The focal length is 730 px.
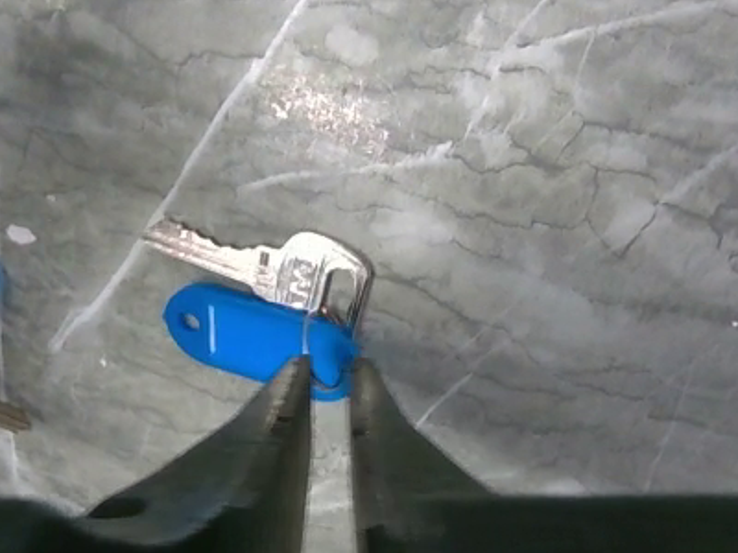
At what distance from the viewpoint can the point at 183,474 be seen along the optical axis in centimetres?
8.6

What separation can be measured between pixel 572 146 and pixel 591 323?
3.6 centimetres

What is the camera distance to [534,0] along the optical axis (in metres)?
0.125

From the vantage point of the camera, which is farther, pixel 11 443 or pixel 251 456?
pixel 11 443

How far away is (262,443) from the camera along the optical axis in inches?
3.80

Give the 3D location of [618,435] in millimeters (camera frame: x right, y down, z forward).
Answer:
(53, 34, 154)

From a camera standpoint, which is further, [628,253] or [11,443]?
[11,443]

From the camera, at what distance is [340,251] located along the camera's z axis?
155 millimetres

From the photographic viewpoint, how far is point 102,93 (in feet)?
0.509

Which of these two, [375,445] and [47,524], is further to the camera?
[375,445]

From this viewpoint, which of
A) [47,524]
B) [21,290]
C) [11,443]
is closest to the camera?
[47,524]

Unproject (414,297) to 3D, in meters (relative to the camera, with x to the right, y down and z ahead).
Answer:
(0.009, 0.005, 0.154)

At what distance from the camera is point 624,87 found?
12.6 centimetres

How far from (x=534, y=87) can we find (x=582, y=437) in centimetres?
7.5

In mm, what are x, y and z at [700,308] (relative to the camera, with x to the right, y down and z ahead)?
(63, 6, 138)

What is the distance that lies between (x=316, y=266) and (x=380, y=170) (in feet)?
0.088

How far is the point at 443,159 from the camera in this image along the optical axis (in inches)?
5.53

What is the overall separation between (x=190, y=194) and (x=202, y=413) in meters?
0.059

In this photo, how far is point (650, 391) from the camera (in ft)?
0.485

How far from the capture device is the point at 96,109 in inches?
6.18

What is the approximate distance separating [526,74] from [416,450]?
0.072m

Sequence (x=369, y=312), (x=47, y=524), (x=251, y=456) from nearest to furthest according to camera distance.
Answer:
(x=47, y=524) < (x=251, y=456) < (x=369, y=312)
